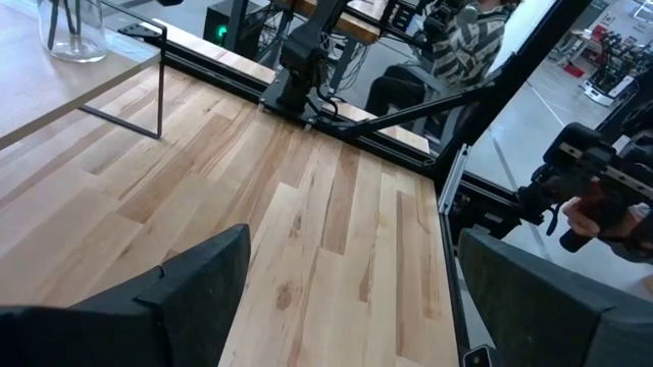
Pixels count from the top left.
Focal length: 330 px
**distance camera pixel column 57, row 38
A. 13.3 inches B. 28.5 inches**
A

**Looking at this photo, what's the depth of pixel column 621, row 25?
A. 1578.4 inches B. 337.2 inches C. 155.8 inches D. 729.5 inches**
C

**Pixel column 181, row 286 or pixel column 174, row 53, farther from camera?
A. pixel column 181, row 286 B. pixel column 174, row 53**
B

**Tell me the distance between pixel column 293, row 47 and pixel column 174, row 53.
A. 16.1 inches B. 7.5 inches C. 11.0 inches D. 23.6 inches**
C

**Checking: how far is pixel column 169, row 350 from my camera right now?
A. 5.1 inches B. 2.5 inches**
B

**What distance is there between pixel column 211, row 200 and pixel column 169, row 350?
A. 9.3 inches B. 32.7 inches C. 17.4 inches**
C

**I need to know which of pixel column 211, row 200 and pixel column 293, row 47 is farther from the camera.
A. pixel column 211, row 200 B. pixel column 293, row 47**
B

